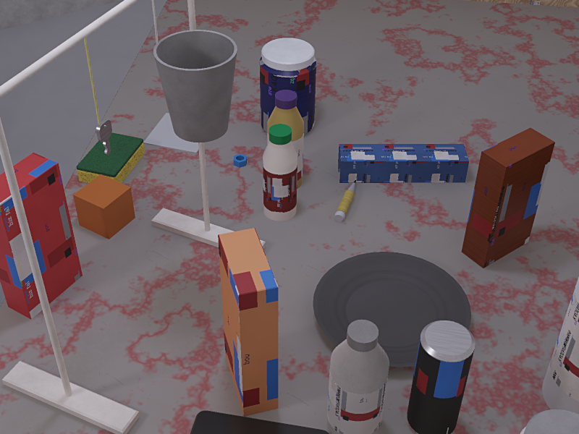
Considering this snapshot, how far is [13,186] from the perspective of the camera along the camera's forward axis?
69.1 centimetres

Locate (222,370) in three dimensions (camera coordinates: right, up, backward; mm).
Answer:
(-76, -175, -922)

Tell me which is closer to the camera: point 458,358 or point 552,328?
point 458,358

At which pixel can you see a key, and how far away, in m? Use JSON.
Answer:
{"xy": [104, 134], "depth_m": 0.792}

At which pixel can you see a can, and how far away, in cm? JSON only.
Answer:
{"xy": [440, 377], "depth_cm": 78.6}

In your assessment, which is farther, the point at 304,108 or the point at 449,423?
the point at 304,108

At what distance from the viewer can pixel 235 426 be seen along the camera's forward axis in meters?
0.855

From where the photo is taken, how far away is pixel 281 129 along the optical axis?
3.462ft

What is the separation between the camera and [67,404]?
0.870m

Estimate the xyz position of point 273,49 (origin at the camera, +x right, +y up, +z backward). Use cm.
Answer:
(-2.4, 25.2, -121.6)

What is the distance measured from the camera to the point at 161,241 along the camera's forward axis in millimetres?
1089

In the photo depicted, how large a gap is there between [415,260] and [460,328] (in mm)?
253

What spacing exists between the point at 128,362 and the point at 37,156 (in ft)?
0.846

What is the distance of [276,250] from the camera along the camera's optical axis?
107.7cm

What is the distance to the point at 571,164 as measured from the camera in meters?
1.232

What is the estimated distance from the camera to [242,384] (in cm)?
84.0

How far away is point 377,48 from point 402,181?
40.6cm

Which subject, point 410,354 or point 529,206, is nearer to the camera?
point 410,354

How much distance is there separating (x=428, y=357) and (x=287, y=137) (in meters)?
0.383
